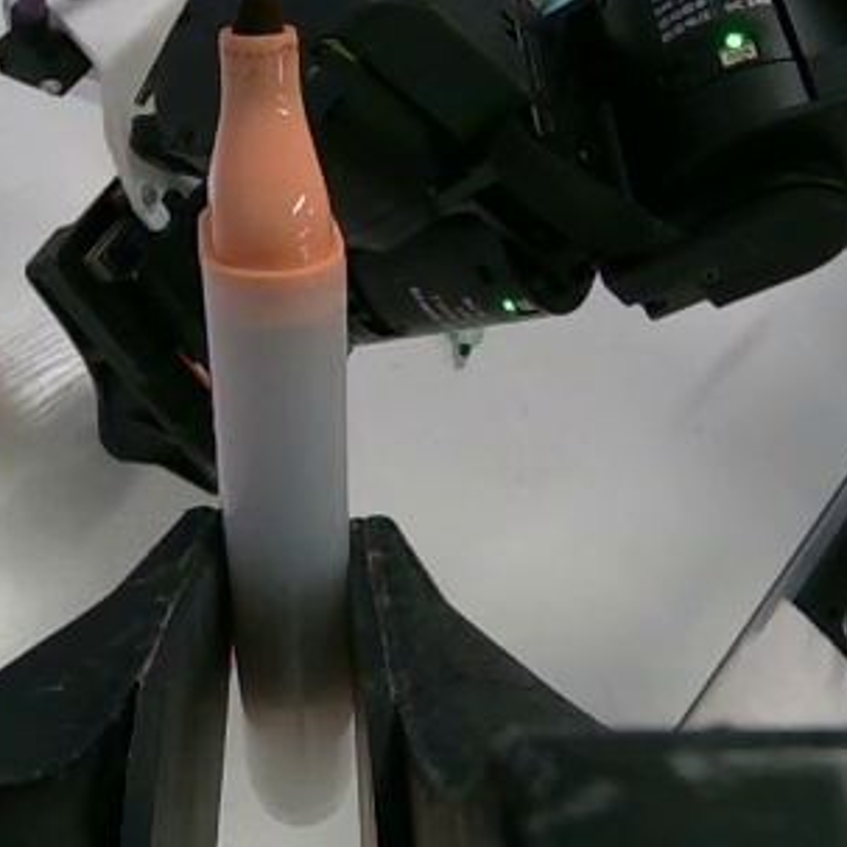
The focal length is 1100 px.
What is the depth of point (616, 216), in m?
0.245
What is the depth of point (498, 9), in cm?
24.0
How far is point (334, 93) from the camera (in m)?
0.220
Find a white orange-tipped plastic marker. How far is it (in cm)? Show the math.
Location: (280, 429)
Edge pixels: (212, 403), (344, 401)
Size in pixels = √((344 − 212)² + (403 − 401)²) = 132 px
True size ≈ 1.4 cm
Depth = focal length × true size ÷ size in pixels = 1100 × 1.4 ÷ 132 = 11.7 cm
